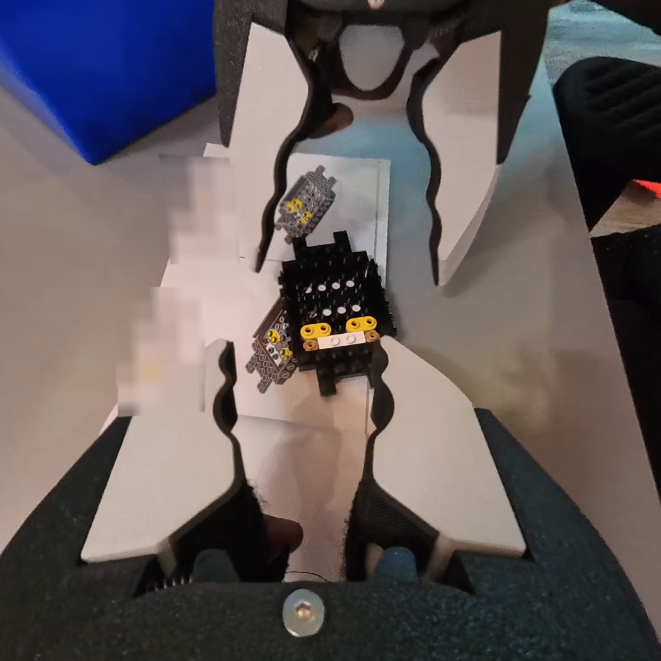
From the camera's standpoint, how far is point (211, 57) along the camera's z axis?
26.6cm

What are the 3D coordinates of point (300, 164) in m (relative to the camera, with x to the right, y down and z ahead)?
(-0.022, -0.111, 0.256)

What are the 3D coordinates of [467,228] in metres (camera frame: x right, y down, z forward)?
(0.058, -0.042, 0.164)

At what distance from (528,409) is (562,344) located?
0.148 ft

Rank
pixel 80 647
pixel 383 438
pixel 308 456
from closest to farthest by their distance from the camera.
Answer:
pixel 80 647, pixel 383 438, pixel 308 456

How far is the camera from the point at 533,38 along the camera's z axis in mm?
133

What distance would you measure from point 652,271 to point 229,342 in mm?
267

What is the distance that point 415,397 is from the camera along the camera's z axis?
96mm

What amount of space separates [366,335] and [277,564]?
0.365 ft

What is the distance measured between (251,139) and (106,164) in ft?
0.529

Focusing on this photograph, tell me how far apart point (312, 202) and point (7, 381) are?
19.8 centimetres

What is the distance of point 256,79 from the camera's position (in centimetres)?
14.1

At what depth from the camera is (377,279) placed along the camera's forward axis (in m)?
0.200

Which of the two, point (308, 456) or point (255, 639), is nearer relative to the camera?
point (255, 639)

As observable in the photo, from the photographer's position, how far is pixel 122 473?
7.0cm

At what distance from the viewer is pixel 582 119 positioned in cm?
33.0

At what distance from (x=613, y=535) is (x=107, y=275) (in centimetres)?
28.5

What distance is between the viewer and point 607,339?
203 mm

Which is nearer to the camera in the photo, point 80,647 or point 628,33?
point 80,647

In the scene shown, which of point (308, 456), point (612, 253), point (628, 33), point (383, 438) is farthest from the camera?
point (628, 33)

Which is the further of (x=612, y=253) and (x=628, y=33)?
(x=628, y=33)

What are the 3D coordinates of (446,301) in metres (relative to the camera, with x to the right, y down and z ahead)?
(0.065, -0.014, 0.210)

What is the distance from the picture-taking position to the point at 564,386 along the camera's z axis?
0.188 meters
